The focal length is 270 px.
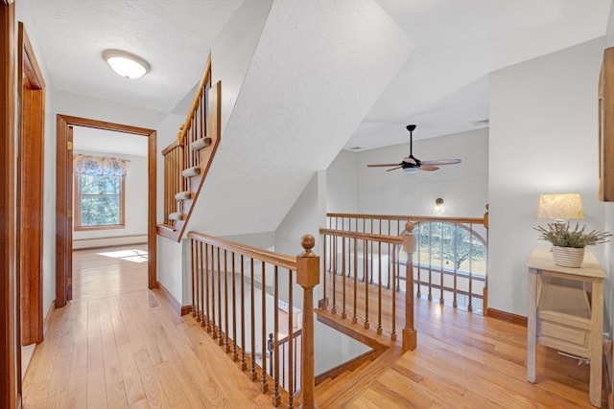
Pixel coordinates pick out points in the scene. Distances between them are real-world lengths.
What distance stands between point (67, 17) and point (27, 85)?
638mm

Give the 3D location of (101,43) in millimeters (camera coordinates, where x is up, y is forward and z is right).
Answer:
(1312, 2178, -1675)

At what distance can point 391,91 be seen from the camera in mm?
3166

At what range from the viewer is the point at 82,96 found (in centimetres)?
307

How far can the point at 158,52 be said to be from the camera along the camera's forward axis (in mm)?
2301

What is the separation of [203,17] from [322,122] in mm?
1149

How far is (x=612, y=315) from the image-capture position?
65.7 inches

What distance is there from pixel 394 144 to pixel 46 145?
5.83 meters

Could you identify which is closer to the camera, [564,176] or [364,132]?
[564,176]

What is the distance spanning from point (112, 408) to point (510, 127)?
12.3 ft

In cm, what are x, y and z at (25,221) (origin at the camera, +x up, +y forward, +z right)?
(-13, 205, -216)

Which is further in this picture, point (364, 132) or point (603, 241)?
point (364, 132)

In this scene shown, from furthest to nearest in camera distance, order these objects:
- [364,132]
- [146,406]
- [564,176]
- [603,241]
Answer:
[364,132]
[564,176]
[603,241]
[146,406]

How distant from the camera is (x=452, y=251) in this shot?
5840mm

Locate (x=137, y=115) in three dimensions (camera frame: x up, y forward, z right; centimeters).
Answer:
(115, 343, -217)

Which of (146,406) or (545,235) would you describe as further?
(545,235)

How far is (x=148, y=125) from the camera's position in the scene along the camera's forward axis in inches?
138

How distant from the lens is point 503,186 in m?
2.62

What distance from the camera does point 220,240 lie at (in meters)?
2.11

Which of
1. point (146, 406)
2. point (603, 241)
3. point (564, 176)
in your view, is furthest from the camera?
point (564, 176)

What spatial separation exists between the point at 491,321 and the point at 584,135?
5.99 feet

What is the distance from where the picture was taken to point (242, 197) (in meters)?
2.75

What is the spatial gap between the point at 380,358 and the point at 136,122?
3.80m
